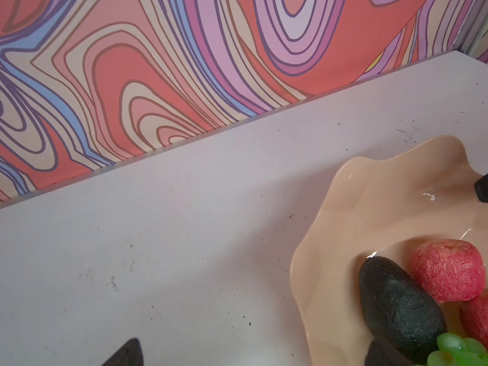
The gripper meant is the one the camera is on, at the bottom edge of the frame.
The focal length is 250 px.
Which one is the hand closer to, the fruit bowl near (399, 202) or the dark avocado near (404, 319)?
(A) the fruit bowl (B) the dark avocado
Answer: (B) the dark avocado
